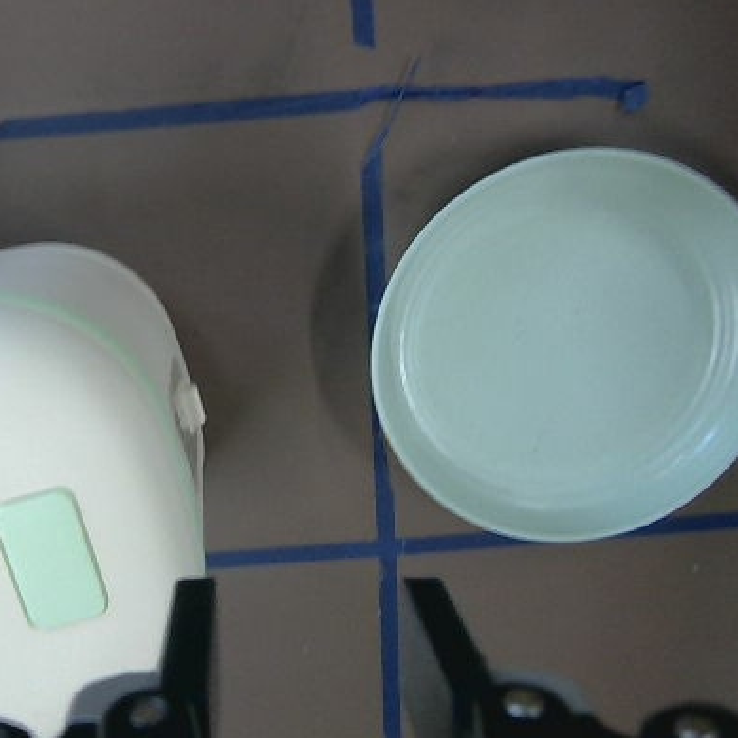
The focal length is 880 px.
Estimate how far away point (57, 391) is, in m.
0.262
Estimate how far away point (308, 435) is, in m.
0.455
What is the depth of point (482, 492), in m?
0.446
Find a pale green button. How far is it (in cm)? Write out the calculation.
Location: (42, 537)
Edge pixels: (12, 572), (89, 546)
Size in pixels = √((89 - 12)² + (572 - 546)²) = 81 px
Physical size ≈ 2.5 cm
Distance = focal length · physical size / size in pixels = 880 · 2.5 / 81 = 27.2 cm
